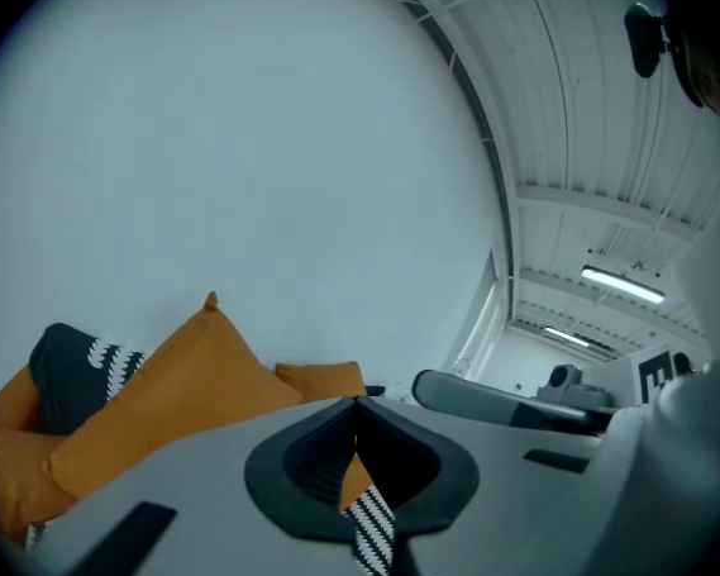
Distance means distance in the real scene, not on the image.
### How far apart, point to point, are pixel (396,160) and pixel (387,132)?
approx 12.4cm

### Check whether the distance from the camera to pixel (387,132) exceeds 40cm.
Yes

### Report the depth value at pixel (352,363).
It's roughly 79.3cm from the lens.

